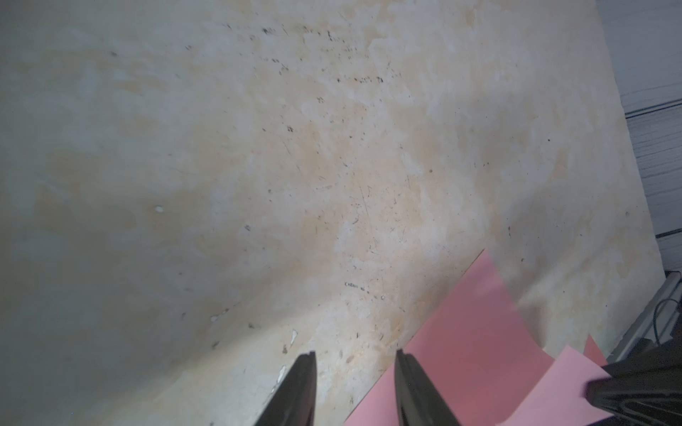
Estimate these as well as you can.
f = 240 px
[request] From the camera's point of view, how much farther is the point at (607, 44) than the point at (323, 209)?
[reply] 24.2 centimeters
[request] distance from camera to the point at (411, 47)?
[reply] 22.2 centimeters
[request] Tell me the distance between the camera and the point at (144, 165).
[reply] 13.1 centimeters
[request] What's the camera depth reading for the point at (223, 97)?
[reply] 15.1 centimeters
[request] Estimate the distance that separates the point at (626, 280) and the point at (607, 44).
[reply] 37.7 centimeters
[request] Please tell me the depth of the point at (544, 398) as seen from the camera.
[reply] 15.0 centimeters
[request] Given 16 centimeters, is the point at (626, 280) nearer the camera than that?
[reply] no
